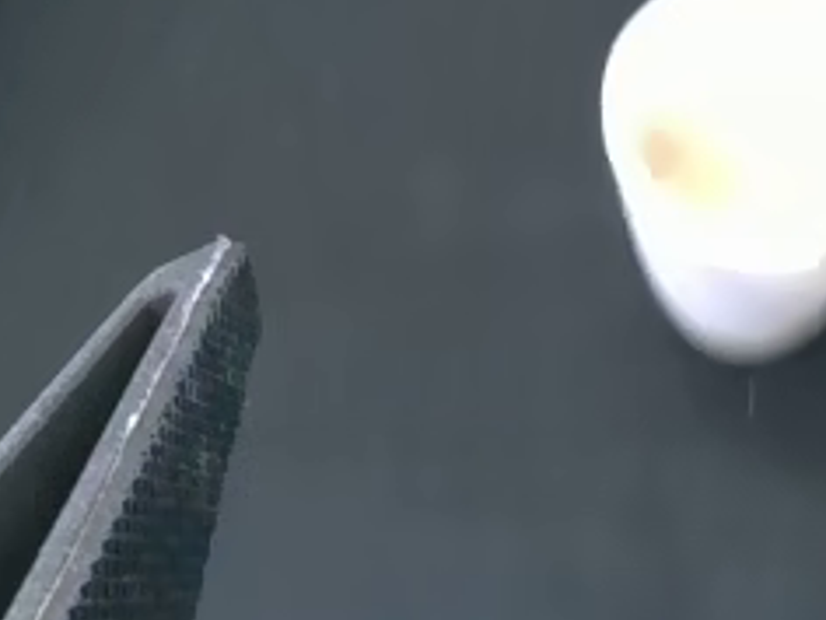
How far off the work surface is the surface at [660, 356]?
It's 0.0 inches up.

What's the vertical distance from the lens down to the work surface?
The camera is at 13.3 inches.

